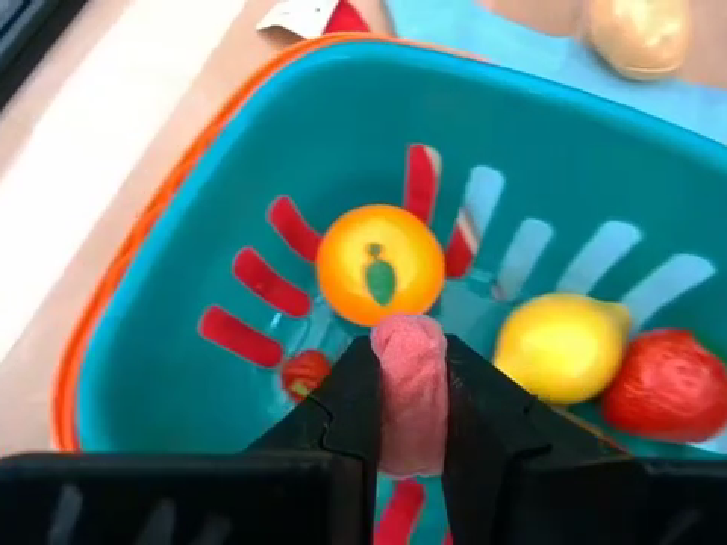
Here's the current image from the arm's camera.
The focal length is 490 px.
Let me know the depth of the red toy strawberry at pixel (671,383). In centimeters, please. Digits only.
17.6
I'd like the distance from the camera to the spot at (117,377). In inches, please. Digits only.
5.7
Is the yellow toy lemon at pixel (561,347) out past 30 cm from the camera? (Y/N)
N.
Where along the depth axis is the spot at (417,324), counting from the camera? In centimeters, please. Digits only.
9.9
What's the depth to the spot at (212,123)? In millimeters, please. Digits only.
174
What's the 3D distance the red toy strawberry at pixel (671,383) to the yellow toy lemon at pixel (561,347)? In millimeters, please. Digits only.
40
